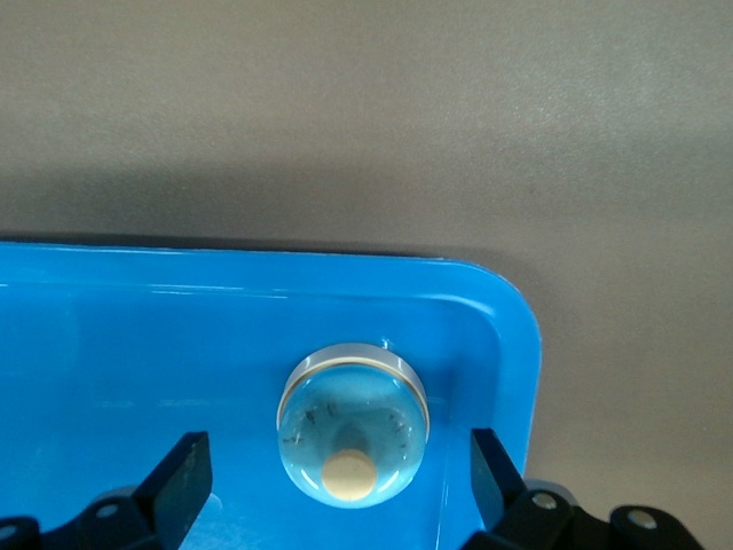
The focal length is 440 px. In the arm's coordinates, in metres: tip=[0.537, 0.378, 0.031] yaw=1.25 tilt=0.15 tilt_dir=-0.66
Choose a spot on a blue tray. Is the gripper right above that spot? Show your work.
Blue tray: pixel (133, 348)
Spot straight below the gripper: (340, 438)
Error right in the picture ≈ -0.093 m
Error up in the picture ≈ 0.021 m
Picture right, in the arm's axes = (cos(yaw), sin(yaw)) = (cos(1.25), sin(1.25)) = (0.315, 0.949)
Picture up, in the arm's axes = (-sin(yaw), cos(yaw)) = (-0.949, 0.315)
Move = error right · picture right + error up · picture up = -0.093 · (0.315, 0.949) + 0.021 · (-0.949, 0.315) = (-0.049, -0.082) m
Goal = tip + move = (0.537, 0.378) + (-0.049, -0.082) = (0.488, 0.296) m
Length of the move = √((-0.049)² + (-0.082)²) = 0.096 m
Lined up (within 0.02 m)? 0.096 ≥ 0.02, so no
